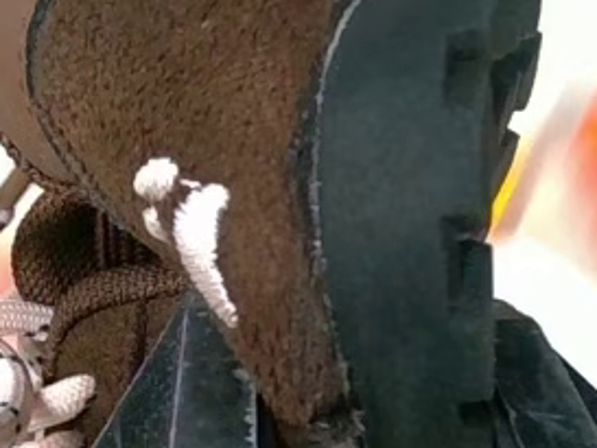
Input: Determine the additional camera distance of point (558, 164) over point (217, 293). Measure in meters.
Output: 0.307 m
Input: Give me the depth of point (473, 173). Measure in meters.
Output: 0.067 m
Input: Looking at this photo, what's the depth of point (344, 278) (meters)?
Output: 0.066 m
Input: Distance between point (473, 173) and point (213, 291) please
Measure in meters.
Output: 0.023 m
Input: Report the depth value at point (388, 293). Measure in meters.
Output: 0.066 m
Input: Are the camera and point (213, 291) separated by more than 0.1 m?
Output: No
